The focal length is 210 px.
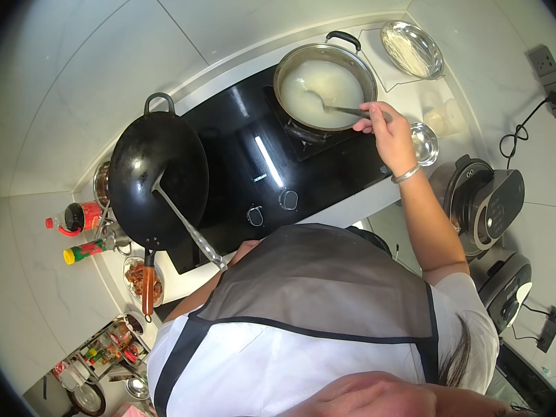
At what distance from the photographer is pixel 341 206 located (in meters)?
0.56

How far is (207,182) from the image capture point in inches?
16.58

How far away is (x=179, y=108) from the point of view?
574mm

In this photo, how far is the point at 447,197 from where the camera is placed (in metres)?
0.40

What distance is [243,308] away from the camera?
220 millimetres

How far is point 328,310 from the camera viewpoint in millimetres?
207

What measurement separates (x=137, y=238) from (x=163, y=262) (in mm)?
195

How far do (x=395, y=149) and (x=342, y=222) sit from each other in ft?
0.96

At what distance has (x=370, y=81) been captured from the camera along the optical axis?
1.208ft

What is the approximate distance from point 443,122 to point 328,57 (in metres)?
0.42

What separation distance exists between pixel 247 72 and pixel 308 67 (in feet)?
0.69

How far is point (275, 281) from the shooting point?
24.7 cm

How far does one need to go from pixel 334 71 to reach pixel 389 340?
1.732 feet

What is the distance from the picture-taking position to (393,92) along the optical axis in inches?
20.11

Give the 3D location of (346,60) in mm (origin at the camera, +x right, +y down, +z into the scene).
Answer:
(154, -337, 382)

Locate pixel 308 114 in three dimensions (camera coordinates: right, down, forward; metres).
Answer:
(0.068, -0.209, 0.441)

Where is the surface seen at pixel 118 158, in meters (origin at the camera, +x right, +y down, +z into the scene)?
(-0.443, -0.135, 0.458)

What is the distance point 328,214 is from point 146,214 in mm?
467
